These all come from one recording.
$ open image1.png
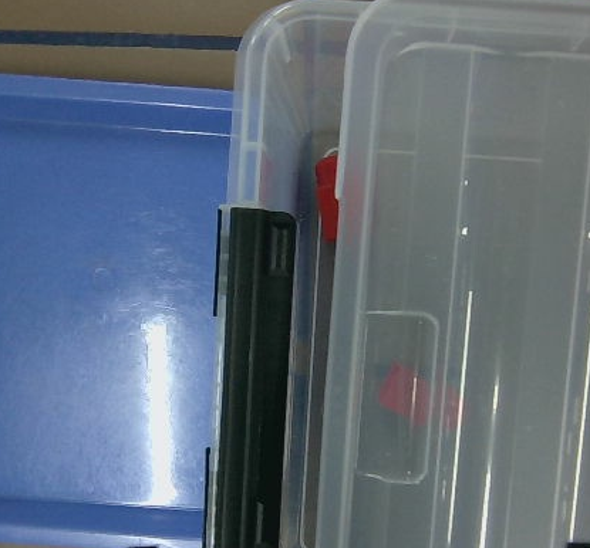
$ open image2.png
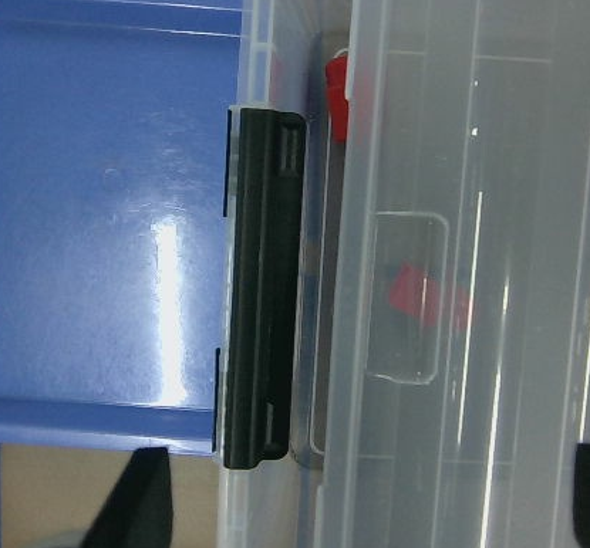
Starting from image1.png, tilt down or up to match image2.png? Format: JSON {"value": "down"}
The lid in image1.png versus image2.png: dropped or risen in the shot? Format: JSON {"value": "dropped"}
